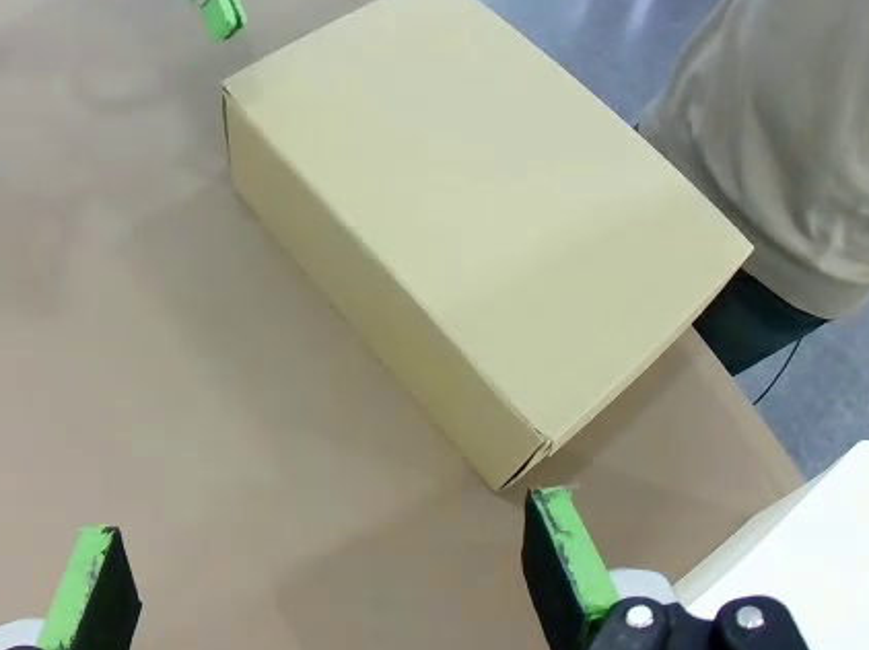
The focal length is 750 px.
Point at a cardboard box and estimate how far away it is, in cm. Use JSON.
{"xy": [501, 237], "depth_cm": 46.3}
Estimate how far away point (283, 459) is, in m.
0.512
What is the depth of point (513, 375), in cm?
41.7
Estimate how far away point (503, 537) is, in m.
0.485
